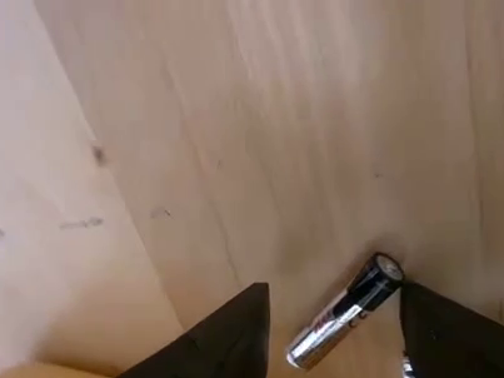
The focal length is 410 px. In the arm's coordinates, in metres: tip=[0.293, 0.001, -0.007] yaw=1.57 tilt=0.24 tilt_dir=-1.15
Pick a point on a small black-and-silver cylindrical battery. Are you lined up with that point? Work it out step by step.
Small black-and-silver cylindrical battery: pixel (344, 313)
Spot straight below the gripper: (345, 300)
Gap right in the image ~ 0.000 m
Gap up in the image ~ 0.001 m
Image right, in the arm's axes = (cos(yaw), sin(yaw)) = (cos(1.57), sin(1.57)) = (0.001, 1.000)
Image up, in the arm's axes = (-sin(yaw), cos(yaw)) = (-1.000, 0.001)
Move = gap right * image right + gap up * image up = 0.000 * (0.001, 1.000) + 0.001 * (-1.000, 0.001) = (-0.001, 0.000) m
Goal = tip + move = (0.293, 0.001) + (-0.001, 0.000) = (0.292, 0.001) m
Distance to move = sqrt((-0.001)**2 + 0.000**2) = 0.001 m
Lined up (within 0.02 m)? 0.001 < 0.02, so yes
